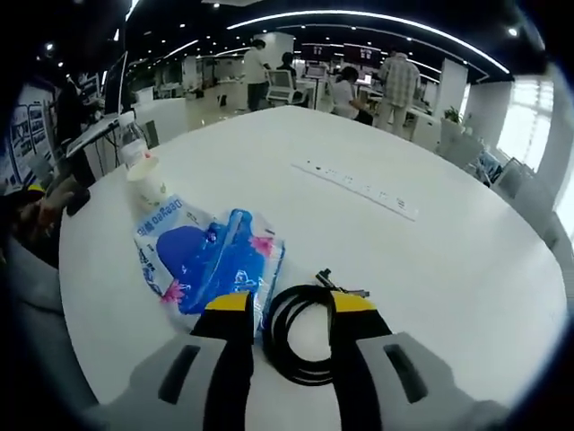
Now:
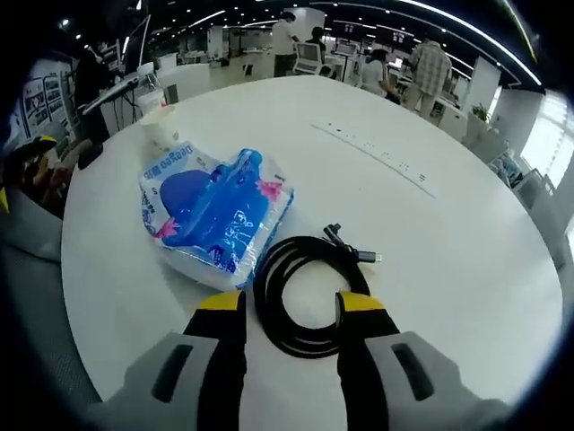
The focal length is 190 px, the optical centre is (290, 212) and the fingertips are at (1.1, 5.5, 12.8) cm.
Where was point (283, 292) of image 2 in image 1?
[286, 334]
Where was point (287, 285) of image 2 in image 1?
[291, 329]
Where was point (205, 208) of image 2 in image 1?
[212, 276]
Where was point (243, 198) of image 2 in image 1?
[240, 257]
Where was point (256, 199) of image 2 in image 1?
[252, 257]
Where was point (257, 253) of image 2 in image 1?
[262, 308]
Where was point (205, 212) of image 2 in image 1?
[212, 278]
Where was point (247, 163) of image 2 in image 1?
[240, 225]
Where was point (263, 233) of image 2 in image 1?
[263, 288]
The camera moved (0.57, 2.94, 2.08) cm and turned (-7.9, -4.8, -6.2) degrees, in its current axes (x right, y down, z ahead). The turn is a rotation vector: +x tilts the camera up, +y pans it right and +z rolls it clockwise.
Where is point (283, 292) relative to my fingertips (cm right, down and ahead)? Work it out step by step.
Match in image 1: (286, 334)
Lens distortion: too large to triangulate
Estimated depth ≈ 16.0 cm
Right of the camera ≈ -0.6 cm
Down from the camera ≈ 7.2 cm
Offset = (right, down, depth) - fingertips = (-0.6, 7.2, 16.0) - (1.1, 5.5, 12.8) = (-1.7, 1.7, 3.2) cm
Between the fingers? no
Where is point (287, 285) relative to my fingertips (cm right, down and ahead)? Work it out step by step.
Match in image 1: (291, 329)
Lens distortion: too large to triangulate
Estimated depth ≈ 16.5 cm
Right of the camera ≈ -0.3 cm
Down from the camera ≈ 6.6 cm
Offset = (right, down, depth) - fingertips = (-0.3, 6.6, 16.5) - (1.1, 5.5, 12.8) = (-1.4, 1.1, 3.7) cm
Between the fingers? no
